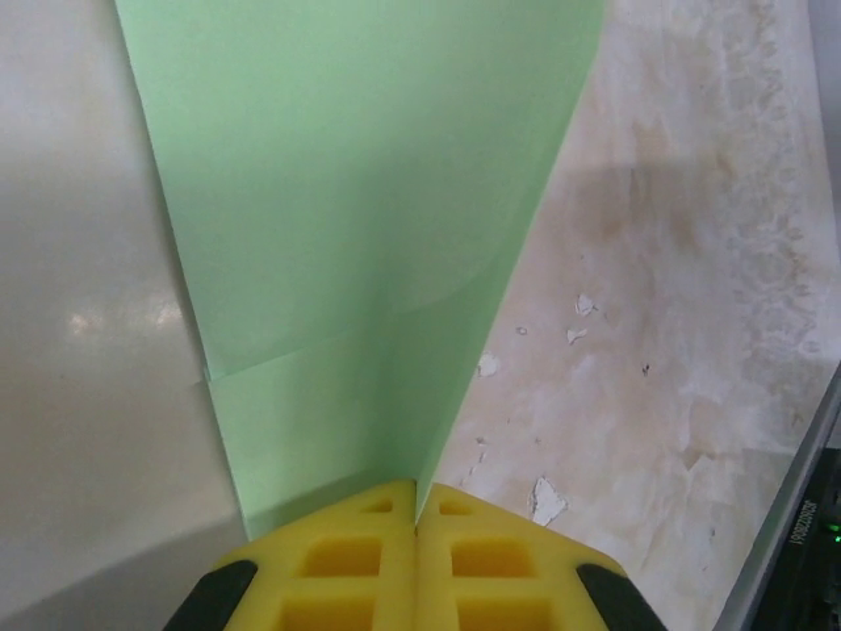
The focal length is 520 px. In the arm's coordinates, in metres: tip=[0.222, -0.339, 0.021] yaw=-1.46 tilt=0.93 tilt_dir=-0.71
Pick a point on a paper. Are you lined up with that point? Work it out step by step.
Paper: pixel (355, 197)
Going straight down, the gripper lands at: (388, 501)
Gap right in the picture ≈ -0.010 m
Gap up in the picture ≈ 0.058 m
Picture right, in the arm's axes = (cos(yaw), sin(yaw)) = (cos(-1.46), sin(-1.46)) = (0.111, -0.994)
Picture up, in the arm's axes = (-sin(yaw), cos(yaw)) = (0.994, 0.111)
Move = gap right × picture right + gap up × picture up = -0.010 × (0.111, -0.994) + 0.058 × (0.994, 0.111) = (0.057, 0.016) m
Target = tip + move = (0.222, -0.339) + (0.057, 0.016) = (0.279, -0.323) m
Distance to move = √(0.057² + 0.016²) = 0.059 m
Lined up (within 0.02 m)? 0.059 ≥ 0.02, so no
